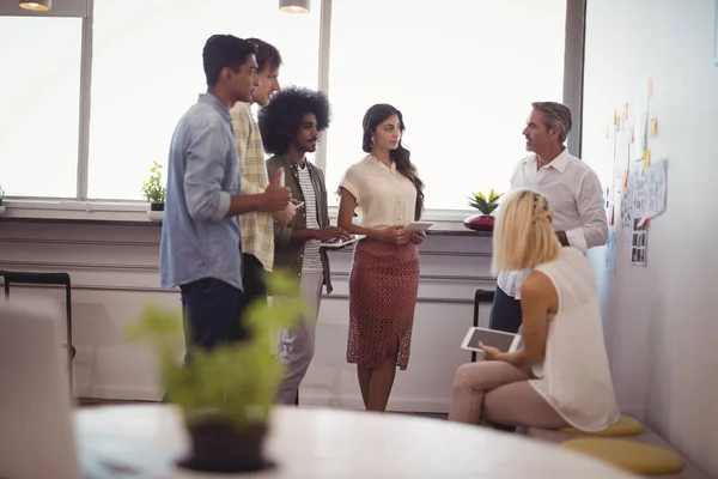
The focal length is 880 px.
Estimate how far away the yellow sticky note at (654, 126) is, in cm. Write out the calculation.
Edges: (654, 117), (653, 137)
Actual size ≈ 7.3 cm
Size in the image = √((654 - 653)² + (137 - 117)²) = 20 px
Depth = focal length · actual size / size in the image = 880 · 7.3 / 20 = 321.2 cm
